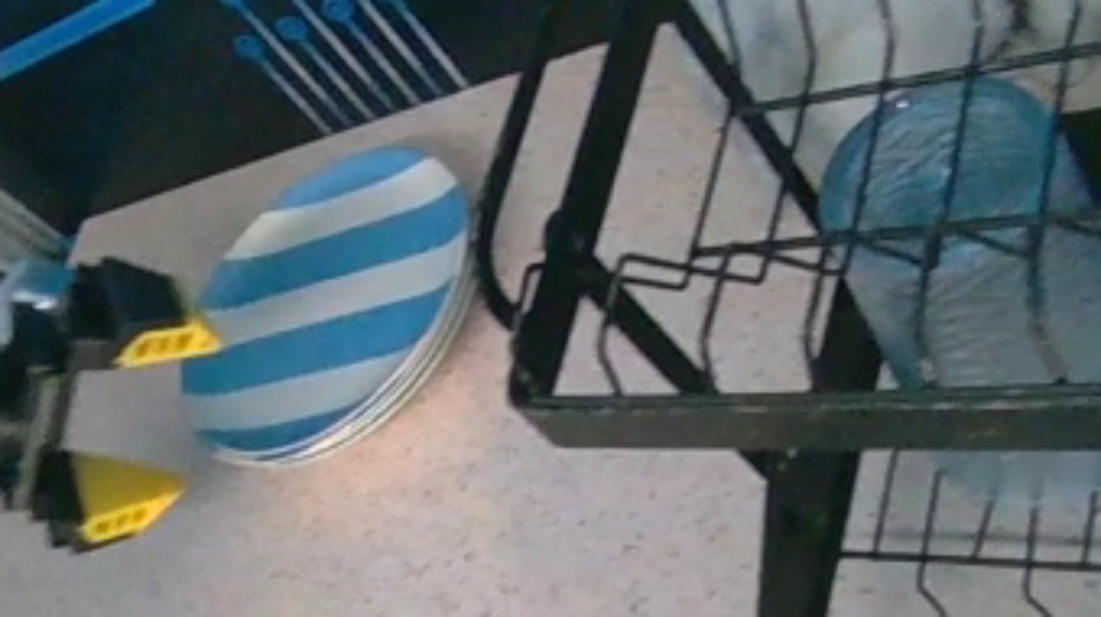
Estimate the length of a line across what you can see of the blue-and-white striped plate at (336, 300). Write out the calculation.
Physical span ≈ 20.2 cm
Edges: (203, 437), (456, 184)
Span in the image = √((456 − 203)² + (437 − 184)²) = 358 px
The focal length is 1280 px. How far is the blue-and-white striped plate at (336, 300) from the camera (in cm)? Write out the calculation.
Depth = focal length × physical span / span in the image = 1280 × 20.2 / 358 = 72.2 cm
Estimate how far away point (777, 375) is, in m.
0.559
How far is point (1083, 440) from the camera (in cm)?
22.7
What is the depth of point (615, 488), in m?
0.585
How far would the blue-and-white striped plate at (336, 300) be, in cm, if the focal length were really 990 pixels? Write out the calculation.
Depth = focal length × physical span / span in the image = 990 × 20.2 / 358 = 55.9 cm
